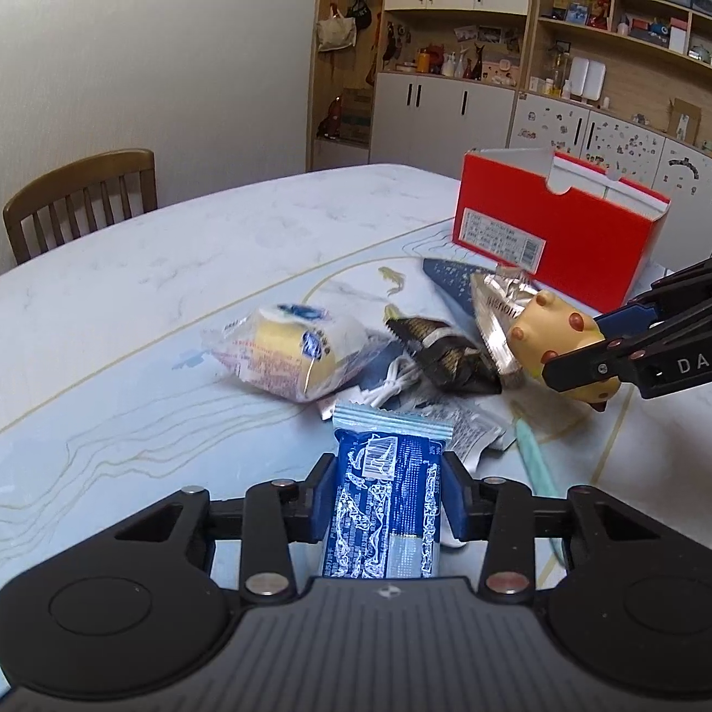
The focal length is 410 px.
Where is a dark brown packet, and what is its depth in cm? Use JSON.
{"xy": [442, 351], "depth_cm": 22.9}
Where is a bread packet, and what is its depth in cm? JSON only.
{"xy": [294, 351], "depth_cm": 21.4}
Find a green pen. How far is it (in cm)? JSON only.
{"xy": [535, 455], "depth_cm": 21.8}
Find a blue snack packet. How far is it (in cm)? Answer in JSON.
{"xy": [384, 515], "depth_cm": 13.6}
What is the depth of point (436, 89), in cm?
205.1
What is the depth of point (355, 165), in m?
2.75
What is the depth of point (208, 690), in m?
0.04
